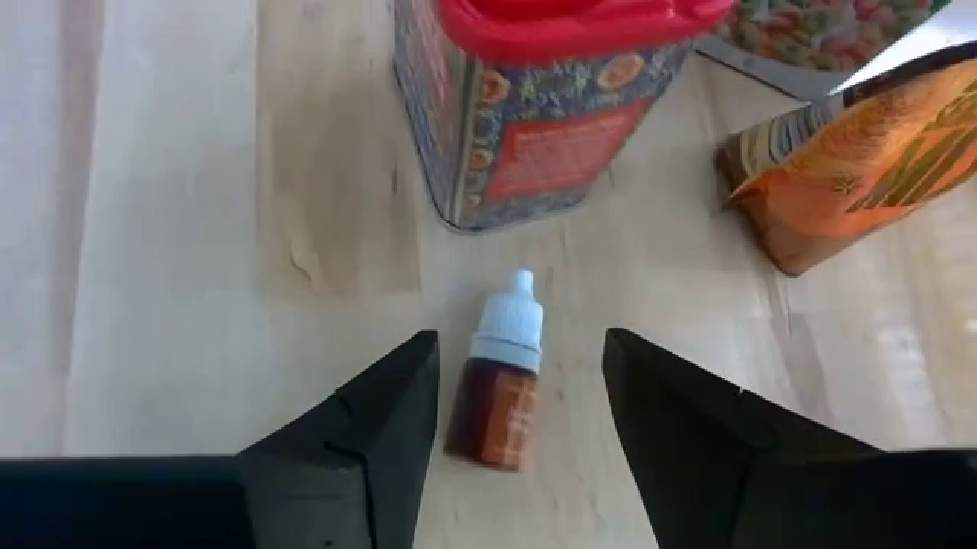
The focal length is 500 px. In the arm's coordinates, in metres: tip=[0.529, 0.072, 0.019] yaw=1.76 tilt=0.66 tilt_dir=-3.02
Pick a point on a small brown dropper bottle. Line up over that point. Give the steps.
Small brown dropper bottle: at (496, 400)
Where the gripper would land: (530, 361)
Gap right in the image: about -0.008 m
Gap up in the image: about -0.010 m
Image right, in the arm's axes = (cos(yaw), sin(yaw)) = (cos(1.76), sin(1.76)) = (-0.188, 0.982)
Image up, in the arm's axes = (-sin(yaw), cos(yaw)) = (-0.982, -0.188)
Move = gap right * image right + gap up * image up = -0.008 * (-0.188, 0.982) + (-0.010) * (-0.982, -0.188) = (0.011, -0.006) m
New position = tip + move = (0.529, 0.072) + (0.011, -0.006) = (0.540, 0.066) m
Distance to move = sqrt(0.011^2 + (-0.006)^2) = 0.013 m
Lined up before moving (within 0.02 m)? 0.013 < 0.02, so yes
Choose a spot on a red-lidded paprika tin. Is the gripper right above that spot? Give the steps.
Red-lidded paprika tin: at (536, 105)
Where the gripper would land: (530, 361)
Gap right in the image: about -0.003 m
Gap up in the image: about 0.035 m
Image right, in the arm's axes = (cos(yaw), sin(yaw)) = (cos(1.76), sin(1.76)) = (-0.188, 0.982)
Image up, in the arm's axes = (-sin(yaw), cos(yaw)) = (-0.982, -0.188)
Move = gap right * image right + gap up * image up = -0.003 * (-0.188, 0.982) + 0.035 * (-0.982, -0.188) = (-0.034, -0.010) m
New position = tip + move = (0.529, 0.072) + (-0.034, -0.010) = (0.495, 0.062) m
Distance to move = sqrt((-0.034)^2 + (-0.010)^2) = 0.035 m
Lined up (within 0.02 m)? 0.035 >= 0.02, so no
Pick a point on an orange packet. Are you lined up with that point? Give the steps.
Orange packet: at (870, 153)
Where the gripper would land: (530, 361)
Gap right in the image: about 0.064 m
Gap up in the image: about 0.037 m
Image right, in the arm's axes = (cos(yaw), sin(yaw)) = (cos(1.76), sin(1.76)) = (-0.188, 0.982)
Image up, in the arm's axes = (-sin(yaw), cos(yaw)) = (-0.982, -0.188)
Move = gap right * image right + gap up * image up = 0.064 * (-0.188, 0.982) + 0.037 * (-0.982, -0.188) = (-0.048, 0.056) m
New position = tip + move = (0.529, 0.072) + (-0.048, 0.056) = (0.481, 0.128) m
Distance to move = sqrt((-0.048)^2 + 0.056^2) = 0.074 m
Lined up (within 0.02 m)? 0.074 >= 0.02, so no
